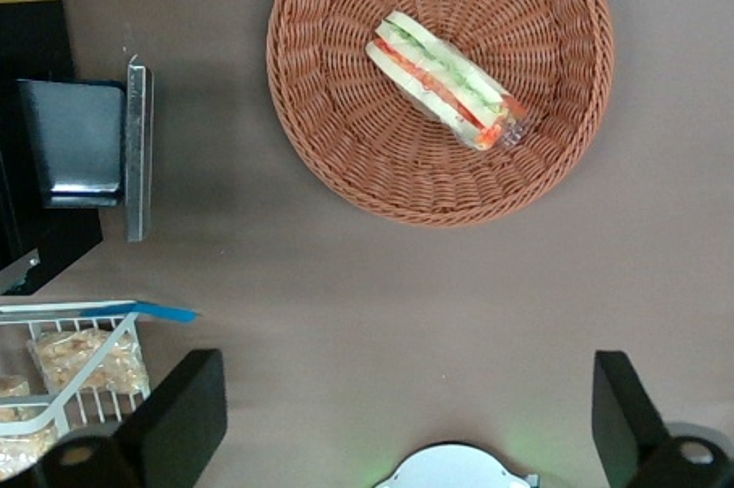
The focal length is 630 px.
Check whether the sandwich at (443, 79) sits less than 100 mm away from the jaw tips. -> no
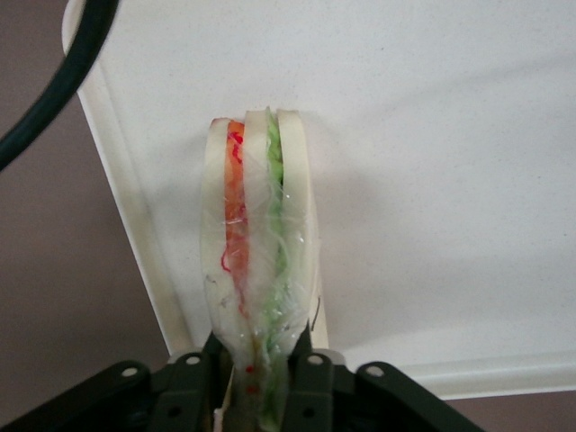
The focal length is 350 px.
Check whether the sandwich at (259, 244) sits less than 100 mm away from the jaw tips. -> yes
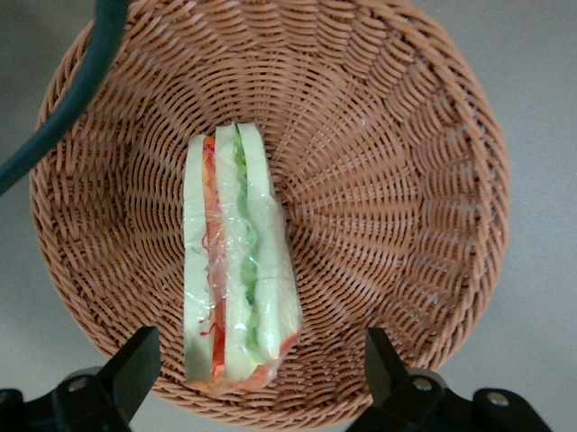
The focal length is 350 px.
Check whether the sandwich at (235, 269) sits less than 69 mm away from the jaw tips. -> yes
